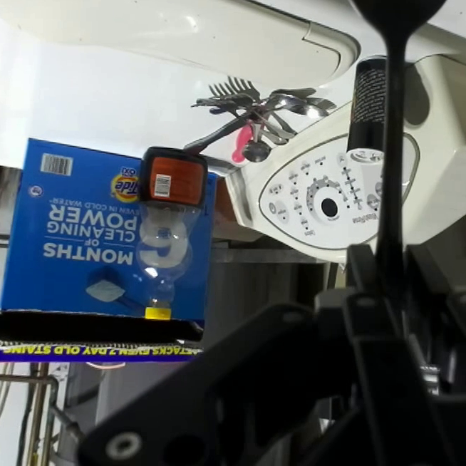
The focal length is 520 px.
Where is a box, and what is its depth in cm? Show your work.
Location: (78, 283)
Edges: (93, 360), (128, 157)
Apparent size = sqrt((128 - 93)**2 + (360 - 157)**2) = 206 px
Physical size ~ 30.8 cm
Distance from the camera = focal length * physical size / apparent size = 520 * 30.8 / 206 = 77.7 cm
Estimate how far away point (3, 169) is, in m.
2.144
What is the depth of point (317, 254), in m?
0.735
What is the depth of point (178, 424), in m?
0.086
